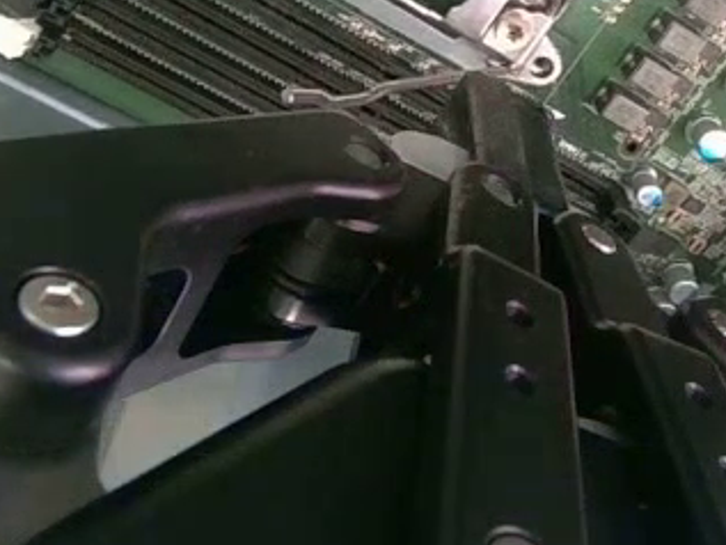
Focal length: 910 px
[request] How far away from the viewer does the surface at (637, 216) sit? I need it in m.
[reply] About 0.222 m
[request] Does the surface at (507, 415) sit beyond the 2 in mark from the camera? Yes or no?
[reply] Yes
